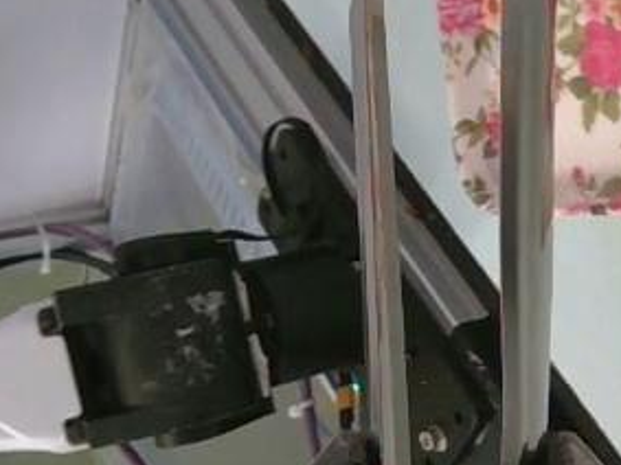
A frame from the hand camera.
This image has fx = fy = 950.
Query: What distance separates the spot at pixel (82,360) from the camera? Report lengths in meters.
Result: Close to 0.408 m.
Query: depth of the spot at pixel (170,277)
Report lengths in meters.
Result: It's about 0.402 m away.
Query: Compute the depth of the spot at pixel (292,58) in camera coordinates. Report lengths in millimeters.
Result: The depth is 523 mm.
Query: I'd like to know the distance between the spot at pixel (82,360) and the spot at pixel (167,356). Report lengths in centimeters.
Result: roughly 3.7 cm
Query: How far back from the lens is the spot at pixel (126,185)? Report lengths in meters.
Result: 0.762 m from the camera.
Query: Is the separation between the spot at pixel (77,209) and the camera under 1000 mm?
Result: yes
